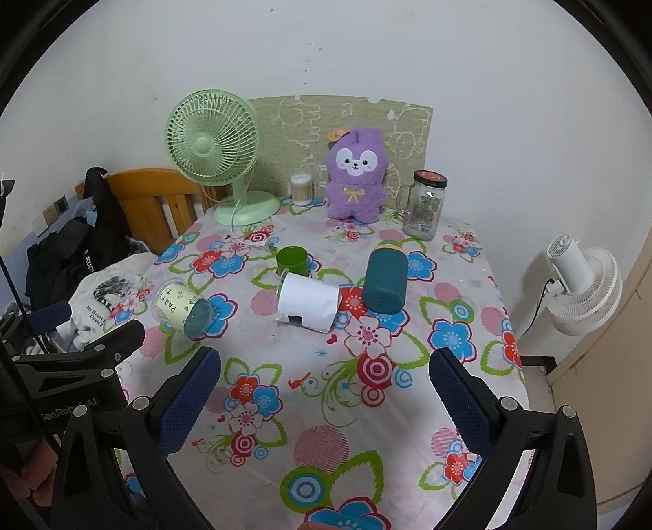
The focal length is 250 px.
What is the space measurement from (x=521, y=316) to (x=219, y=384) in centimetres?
105.5

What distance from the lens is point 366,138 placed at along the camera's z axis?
20.00 inches

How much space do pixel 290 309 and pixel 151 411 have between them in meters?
0.25

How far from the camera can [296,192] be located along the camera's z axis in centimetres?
62.3

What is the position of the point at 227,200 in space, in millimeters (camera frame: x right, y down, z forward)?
(-264, -211, 629)

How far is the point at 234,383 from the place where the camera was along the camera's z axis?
28.4cm

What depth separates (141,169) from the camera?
658 millimetres

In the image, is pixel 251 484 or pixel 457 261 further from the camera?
pixel 457 261

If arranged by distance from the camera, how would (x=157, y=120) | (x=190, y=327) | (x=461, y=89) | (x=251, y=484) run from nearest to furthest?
(x=251, y=484) < (x=190, y=327) < (x=461, y=89) < (x=157, y=120)

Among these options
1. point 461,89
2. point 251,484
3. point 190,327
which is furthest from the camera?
point 461,89

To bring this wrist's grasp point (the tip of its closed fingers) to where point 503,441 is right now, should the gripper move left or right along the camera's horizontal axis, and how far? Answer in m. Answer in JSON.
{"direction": "right", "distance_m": 0.050}

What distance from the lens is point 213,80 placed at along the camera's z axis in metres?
0.47

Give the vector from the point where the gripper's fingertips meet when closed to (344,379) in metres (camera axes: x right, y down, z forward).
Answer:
(0.024, 0.089, 0.164)

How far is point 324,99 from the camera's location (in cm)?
49.1

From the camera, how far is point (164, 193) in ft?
2.29

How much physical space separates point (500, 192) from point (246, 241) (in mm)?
665

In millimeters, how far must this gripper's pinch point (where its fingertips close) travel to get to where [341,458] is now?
181

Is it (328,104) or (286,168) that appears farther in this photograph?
(286,168)

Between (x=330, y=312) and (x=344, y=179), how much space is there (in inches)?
13.41

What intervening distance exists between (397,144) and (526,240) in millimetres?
501

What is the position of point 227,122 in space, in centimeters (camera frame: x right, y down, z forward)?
(-17.9, -28.8, 37.6)

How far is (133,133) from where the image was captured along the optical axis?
580mm

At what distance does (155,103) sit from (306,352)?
854mm

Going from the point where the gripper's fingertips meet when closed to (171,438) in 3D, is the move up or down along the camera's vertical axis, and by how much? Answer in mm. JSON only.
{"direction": "down", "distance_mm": 18}

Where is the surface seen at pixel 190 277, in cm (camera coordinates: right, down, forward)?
(-25.6, 0.0, 43.2)

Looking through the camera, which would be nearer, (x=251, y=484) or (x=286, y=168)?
(x=251, y=484)

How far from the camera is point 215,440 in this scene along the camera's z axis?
0.738ft
